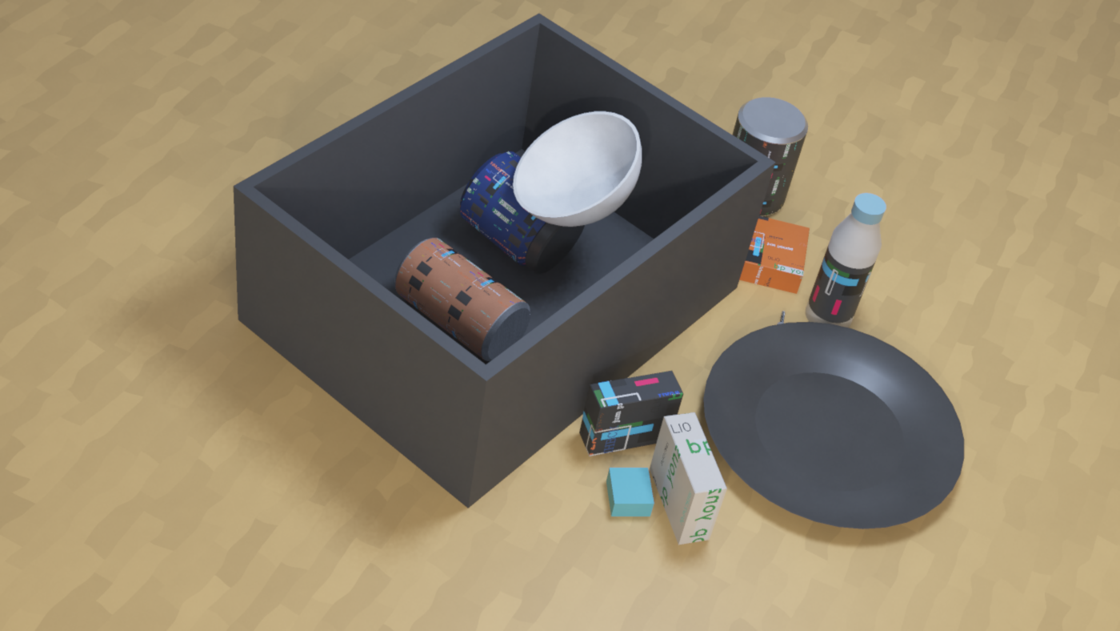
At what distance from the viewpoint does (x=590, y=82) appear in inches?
59.66

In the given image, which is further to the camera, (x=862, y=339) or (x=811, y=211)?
(x=811, y=211)

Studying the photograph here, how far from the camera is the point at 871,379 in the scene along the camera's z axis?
146.6 centimetres

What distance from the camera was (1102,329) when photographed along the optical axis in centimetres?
156.8

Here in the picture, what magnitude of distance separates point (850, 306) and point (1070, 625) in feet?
1.203

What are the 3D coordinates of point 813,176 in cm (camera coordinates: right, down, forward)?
(28.2, -15.5, 167.8)

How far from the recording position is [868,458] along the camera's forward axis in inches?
55.16

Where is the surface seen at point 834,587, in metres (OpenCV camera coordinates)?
(0.237, 0.235, 1.301)

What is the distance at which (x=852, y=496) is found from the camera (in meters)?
1.364

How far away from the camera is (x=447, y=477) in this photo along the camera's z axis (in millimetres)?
1305

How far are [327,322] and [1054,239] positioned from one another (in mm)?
827

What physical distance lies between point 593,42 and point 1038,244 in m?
0.564

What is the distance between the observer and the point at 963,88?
6.003 feet

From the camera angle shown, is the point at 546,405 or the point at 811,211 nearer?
the point at 546,405

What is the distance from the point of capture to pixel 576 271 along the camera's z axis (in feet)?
4.994

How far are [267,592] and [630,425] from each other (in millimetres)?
349
